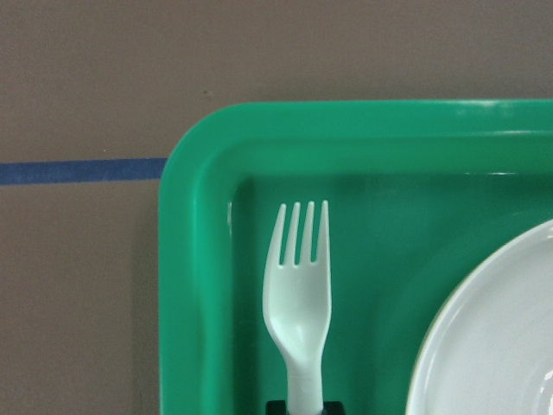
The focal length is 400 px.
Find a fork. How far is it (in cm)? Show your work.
Position in the image: (296, 289)
Edges: (263, 307), (330, 307)
Span in pixels = 330 - 263 = 67 px
Actual span ≈ 2.5 cm
Distance = focal length * actual span / span in pixels = 400 * 2.5 / 67 = 14.9 cm
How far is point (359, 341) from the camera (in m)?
0.177
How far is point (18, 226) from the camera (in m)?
0.181
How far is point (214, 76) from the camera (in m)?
0.183
